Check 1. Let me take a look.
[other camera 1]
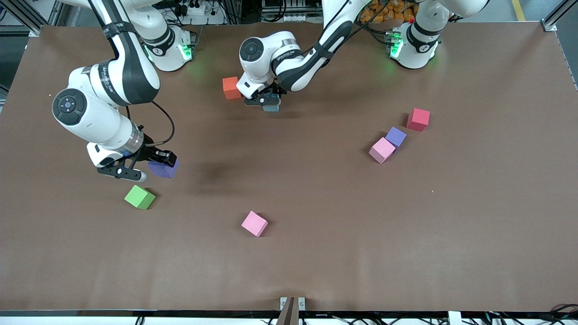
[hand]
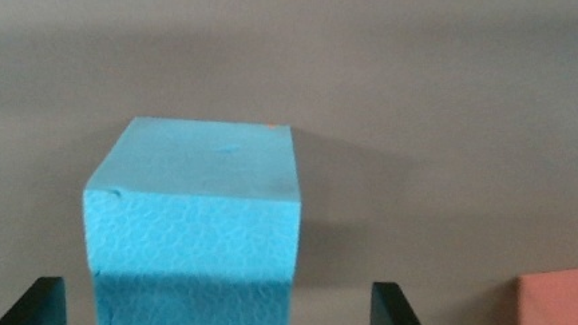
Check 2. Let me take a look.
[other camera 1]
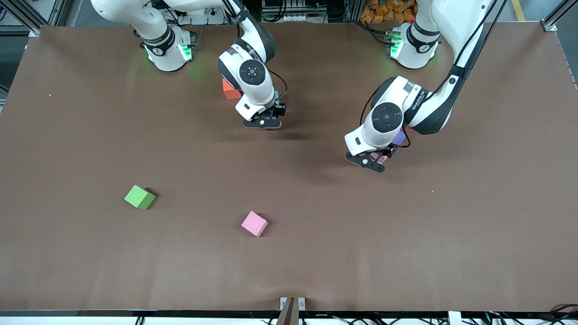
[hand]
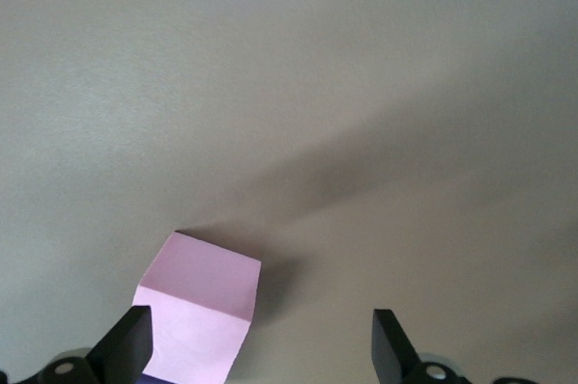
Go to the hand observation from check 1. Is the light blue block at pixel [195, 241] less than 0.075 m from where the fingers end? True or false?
True

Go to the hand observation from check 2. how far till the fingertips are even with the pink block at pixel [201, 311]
Approximately 0.03 m

